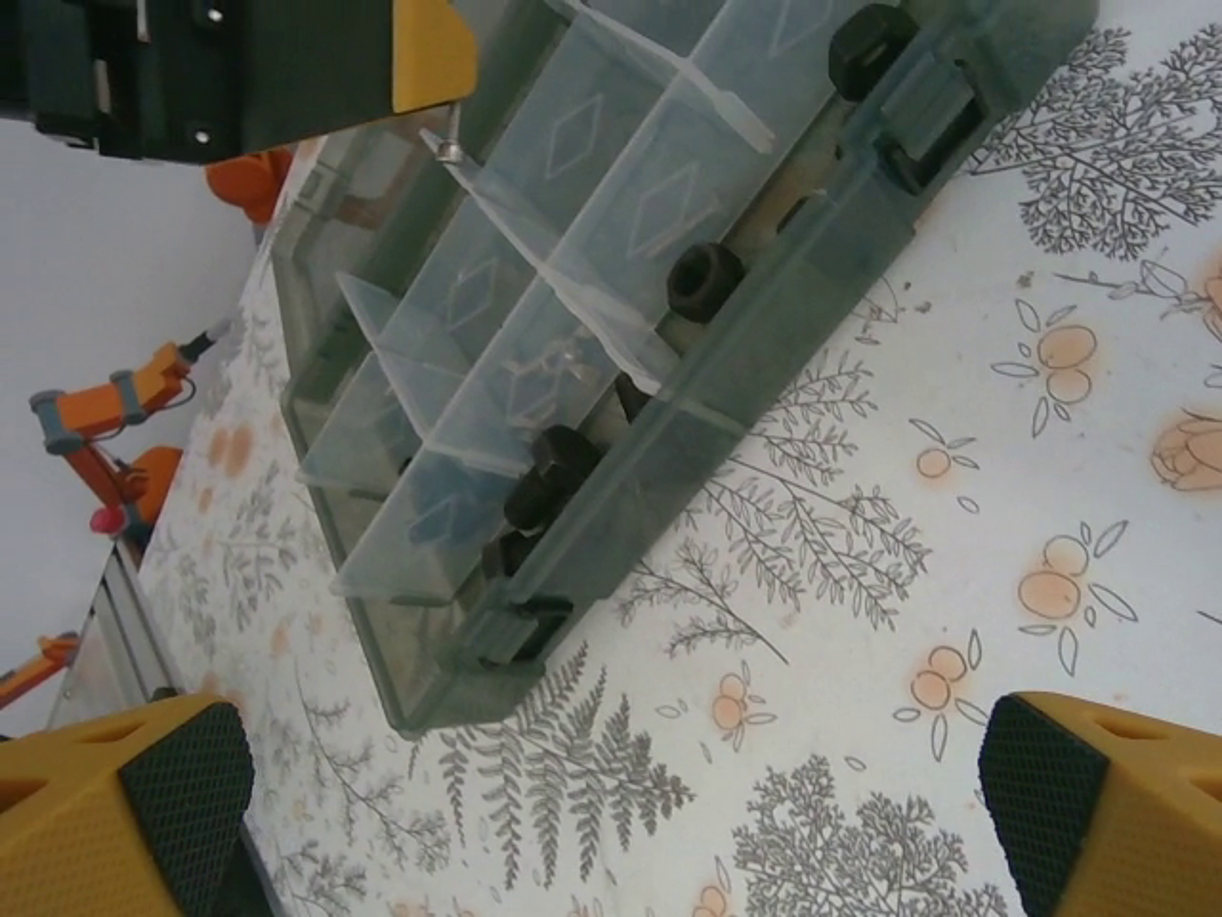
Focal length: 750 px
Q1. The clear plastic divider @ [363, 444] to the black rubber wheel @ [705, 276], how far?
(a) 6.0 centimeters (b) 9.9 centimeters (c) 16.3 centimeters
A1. (c) 16.3 centimeters

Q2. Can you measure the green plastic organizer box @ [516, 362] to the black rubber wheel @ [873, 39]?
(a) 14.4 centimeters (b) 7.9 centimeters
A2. (a) 14.4 centimeters

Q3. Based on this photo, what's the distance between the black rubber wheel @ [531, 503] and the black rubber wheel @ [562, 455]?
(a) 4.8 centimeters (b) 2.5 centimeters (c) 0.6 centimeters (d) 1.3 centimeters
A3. (b) 2.5 centimeters

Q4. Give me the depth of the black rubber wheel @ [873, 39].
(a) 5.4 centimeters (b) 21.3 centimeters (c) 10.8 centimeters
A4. (b) 21.3 centimeters

